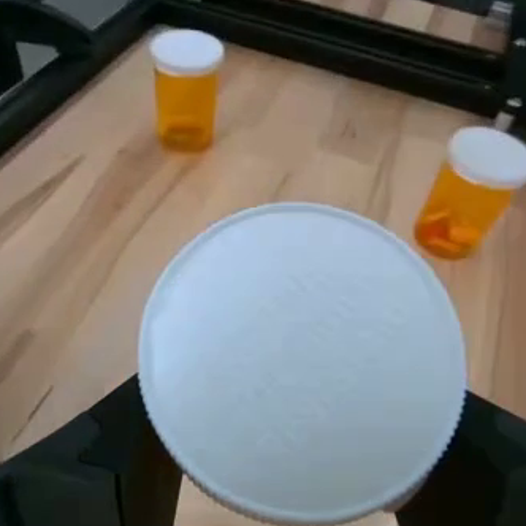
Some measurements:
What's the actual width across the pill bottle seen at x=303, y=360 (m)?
0.044
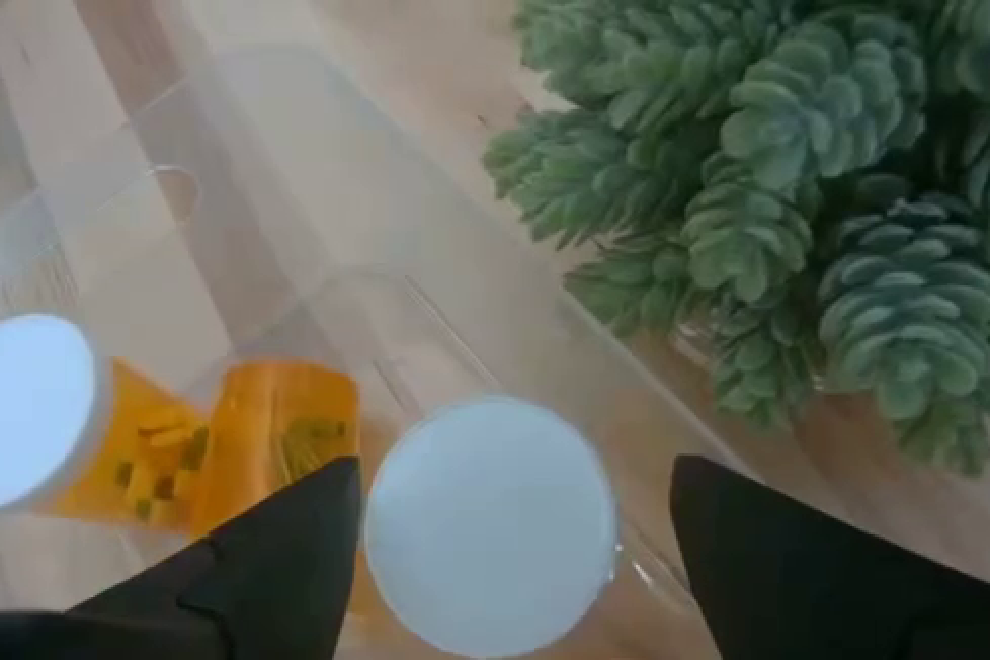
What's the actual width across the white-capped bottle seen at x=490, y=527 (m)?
0.043
